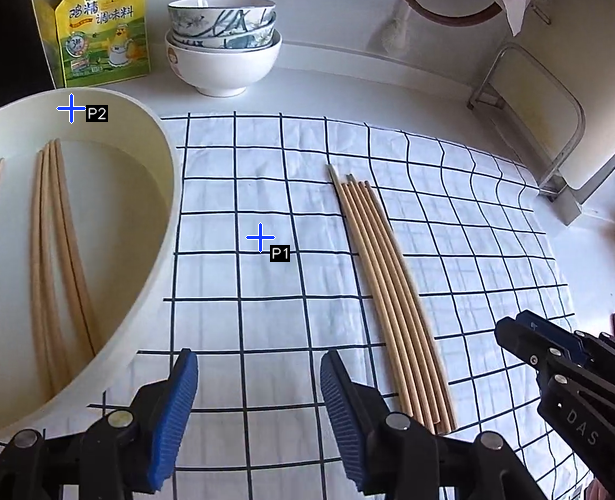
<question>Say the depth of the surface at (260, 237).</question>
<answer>About 26.1 cm.</answer>
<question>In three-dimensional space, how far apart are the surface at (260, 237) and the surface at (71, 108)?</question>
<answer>That's roughly 21.1 cm.</answer>
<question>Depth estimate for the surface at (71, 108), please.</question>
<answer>About 21.9 cm.</answer>
